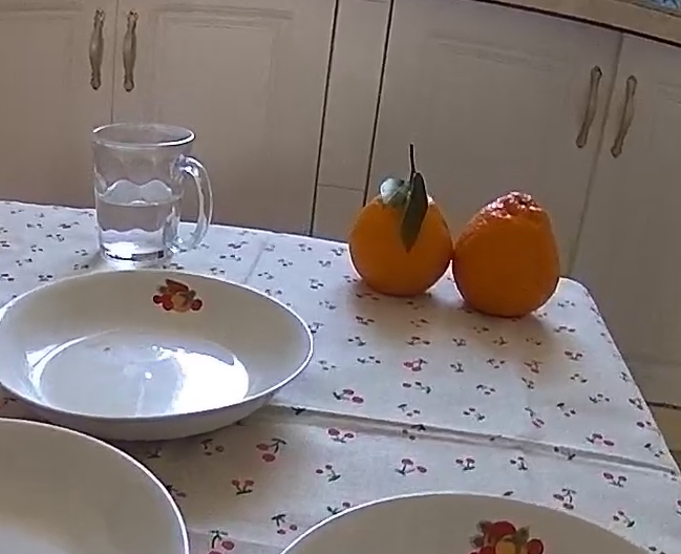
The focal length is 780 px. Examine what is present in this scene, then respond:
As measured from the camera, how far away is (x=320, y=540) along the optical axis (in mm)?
276

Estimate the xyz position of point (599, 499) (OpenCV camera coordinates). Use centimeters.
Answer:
(13.5, 11.2, 37.7)

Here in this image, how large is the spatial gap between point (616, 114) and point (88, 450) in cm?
115.8

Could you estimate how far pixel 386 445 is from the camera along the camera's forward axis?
40.1 centimetres

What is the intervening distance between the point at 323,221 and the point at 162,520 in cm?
110.7

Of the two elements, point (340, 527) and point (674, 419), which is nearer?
point (340, 527)

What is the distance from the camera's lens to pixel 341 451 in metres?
0.390

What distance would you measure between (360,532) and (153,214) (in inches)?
14.22

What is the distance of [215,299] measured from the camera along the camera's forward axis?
0.491 m

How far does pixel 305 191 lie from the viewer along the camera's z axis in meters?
1.351

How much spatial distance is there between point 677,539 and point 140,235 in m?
0.431

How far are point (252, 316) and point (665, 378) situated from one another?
3.865 ft

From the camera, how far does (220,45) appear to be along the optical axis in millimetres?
1271

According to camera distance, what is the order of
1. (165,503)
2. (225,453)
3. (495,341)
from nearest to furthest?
(165,503) → (225,453) → (495,341)

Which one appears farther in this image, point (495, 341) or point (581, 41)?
point (581, 41)

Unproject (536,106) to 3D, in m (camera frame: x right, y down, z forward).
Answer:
(0.323, -0.293, 1.264)

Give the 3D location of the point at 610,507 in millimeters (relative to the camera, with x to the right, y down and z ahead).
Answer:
(139, 114, 370)

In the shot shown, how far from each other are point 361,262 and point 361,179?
2.508 feet

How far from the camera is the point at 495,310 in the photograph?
22.87 inches

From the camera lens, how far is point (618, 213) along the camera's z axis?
1.315 meters

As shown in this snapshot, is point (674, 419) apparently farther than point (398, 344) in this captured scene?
Yes

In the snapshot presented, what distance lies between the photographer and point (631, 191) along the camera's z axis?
4.259 feet

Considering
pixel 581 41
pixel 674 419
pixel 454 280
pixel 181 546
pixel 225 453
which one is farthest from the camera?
pixel 674 419
